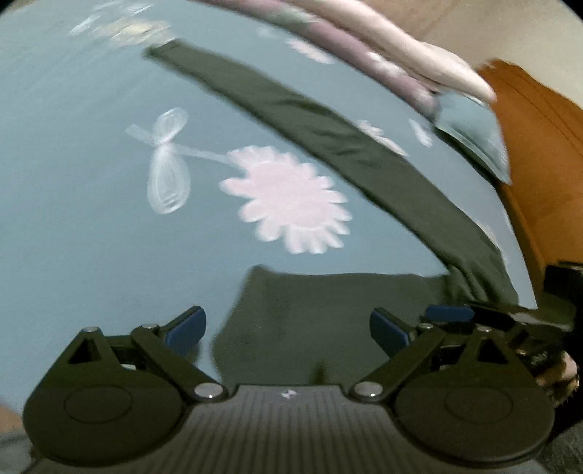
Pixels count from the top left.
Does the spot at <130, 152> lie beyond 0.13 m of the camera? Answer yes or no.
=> Yes
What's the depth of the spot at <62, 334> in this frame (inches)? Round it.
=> 5 in
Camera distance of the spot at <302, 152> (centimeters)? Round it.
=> 33 cm
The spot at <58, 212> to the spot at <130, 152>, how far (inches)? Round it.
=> 3 in
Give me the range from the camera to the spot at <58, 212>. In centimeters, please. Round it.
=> 15 cm
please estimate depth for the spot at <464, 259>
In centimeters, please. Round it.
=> 35 cm
